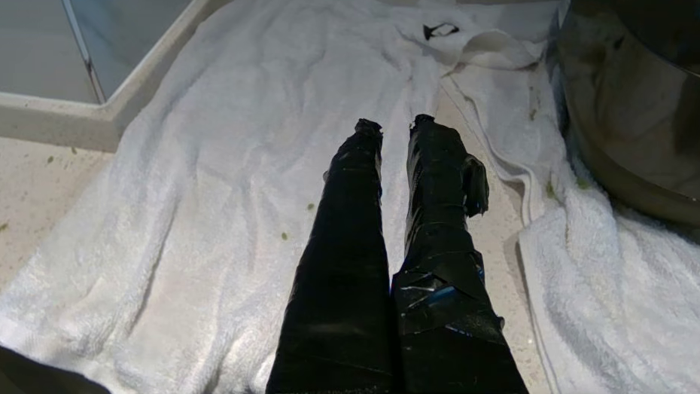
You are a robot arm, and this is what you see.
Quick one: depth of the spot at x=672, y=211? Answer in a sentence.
It's about 15.2 in away.
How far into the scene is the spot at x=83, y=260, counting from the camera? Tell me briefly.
About 14.8 in.
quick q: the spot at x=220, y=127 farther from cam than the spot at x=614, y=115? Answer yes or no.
Yes
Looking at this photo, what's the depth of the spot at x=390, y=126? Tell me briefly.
Estimated at 20.2 in.
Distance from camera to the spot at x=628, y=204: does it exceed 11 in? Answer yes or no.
Yes
